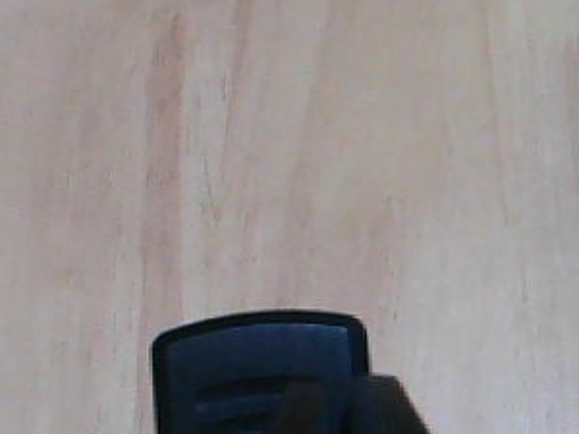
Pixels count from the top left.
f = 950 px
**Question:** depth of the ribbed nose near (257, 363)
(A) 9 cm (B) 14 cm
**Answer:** (B)

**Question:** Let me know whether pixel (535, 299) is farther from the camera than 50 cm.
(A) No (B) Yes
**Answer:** (A)

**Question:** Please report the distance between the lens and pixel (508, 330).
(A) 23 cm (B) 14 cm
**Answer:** (A)

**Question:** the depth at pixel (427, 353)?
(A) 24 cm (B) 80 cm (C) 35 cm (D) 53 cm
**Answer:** (A)

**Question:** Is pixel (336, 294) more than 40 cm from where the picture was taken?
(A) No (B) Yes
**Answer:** (A)

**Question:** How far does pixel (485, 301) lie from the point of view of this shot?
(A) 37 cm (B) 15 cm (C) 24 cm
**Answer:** (C)

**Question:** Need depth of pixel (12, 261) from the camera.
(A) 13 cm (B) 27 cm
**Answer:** (B)

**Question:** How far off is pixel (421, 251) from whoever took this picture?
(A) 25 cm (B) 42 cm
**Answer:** (A)

